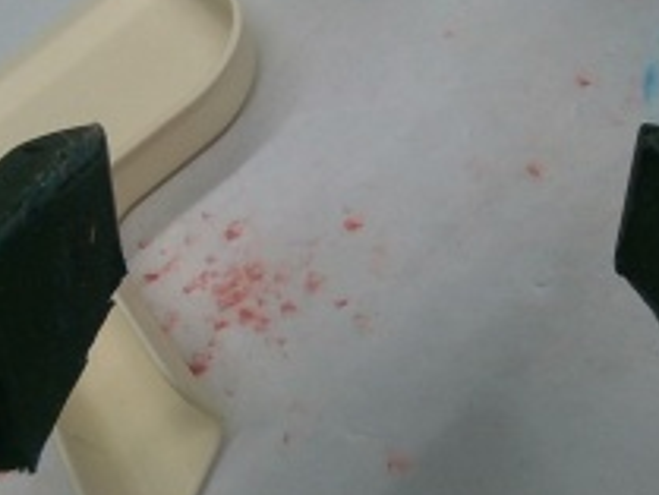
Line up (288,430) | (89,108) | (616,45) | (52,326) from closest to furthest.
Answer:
(52,326) < (288,430) < (616,45) < (89,108)

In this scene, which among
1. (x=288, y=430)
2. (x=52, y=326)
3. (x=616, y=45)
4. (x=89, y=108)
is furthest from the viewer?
(x=89, y=108)

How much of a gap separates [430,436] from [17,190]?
95mm

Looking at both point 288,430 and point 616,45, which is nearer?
point 288,430

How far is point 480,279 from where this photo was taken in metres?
0.154

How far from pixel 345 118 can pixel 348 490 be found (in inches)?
3.83

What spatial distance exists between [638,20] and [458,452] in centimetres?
12.0

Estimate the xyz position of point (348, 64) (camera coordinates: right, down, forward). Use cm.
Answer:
(0.5, -5.4, 19.8)

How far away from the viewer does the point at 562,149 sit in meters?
0.164

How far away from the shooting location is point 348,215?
0.173 metres

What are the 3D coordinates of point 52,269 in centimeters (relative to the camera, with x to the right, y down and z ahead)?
(-3.3, 0.3, 8.2)

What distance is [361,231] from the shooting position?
6.66 inches

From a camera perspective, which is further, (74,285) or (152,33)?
(152,33)

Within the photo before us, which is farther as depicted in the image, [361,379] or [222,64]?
[222,64]

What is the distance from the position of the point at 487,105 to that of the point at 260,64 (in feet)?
0.240

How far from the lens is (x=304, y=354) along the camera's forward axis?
15.8cm

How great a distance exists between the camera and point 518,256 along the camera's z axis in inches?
6.07

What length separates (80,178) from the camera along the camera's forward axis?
0.090 meters

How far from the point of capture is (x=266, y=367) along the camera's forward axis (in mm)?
159

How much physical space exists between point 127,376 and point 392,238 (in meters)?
0.072

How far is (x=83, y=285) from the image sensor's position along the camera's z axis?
0.092 metres

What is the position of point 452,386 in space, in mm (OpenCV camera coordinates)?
(26, 29, 145)

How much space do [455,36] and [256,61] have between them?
0.200 feet
